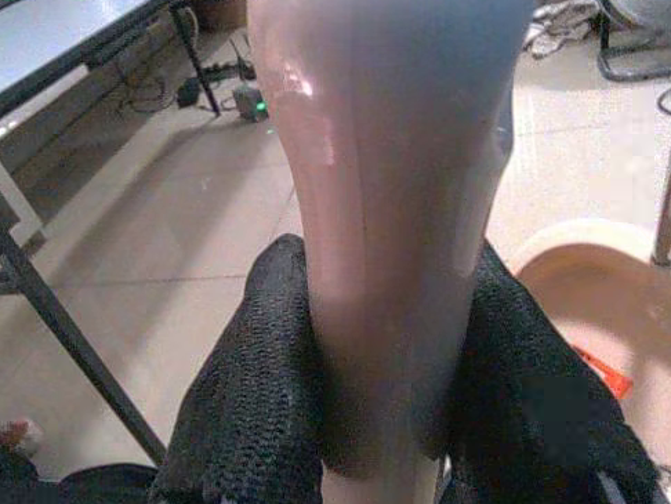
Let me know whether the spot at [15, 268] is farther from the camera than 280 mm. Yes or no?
Yes.

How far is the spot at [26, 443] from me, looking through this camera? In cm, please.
It's about 104.2 cm away.

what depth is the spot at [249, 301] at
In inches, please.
About 2.7 in from the camera.

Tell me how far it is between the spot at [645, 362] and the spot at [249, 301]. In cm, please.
It comes to 54.4 cm.

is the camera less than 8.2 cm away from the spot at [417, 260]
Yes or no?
Yes.

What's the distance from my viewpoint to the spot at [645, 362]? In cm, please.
It's roughly 51.9 cm from the lens.

